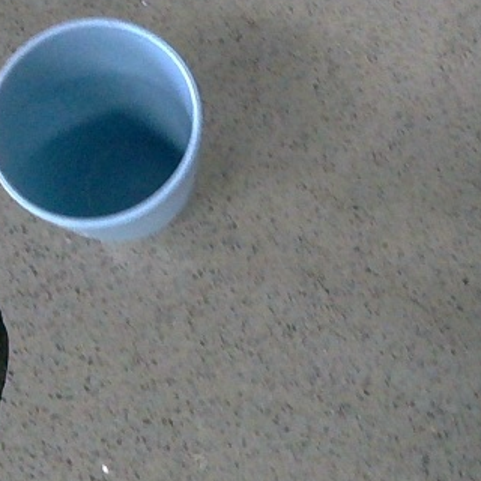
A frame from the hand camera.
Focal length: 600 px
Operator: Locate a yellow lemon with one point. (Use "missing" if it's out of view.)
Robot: missing
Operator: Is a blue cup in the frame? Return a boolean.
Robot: True
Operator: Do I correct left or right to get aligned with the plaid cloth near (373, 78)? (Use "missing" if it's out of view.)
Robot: missing
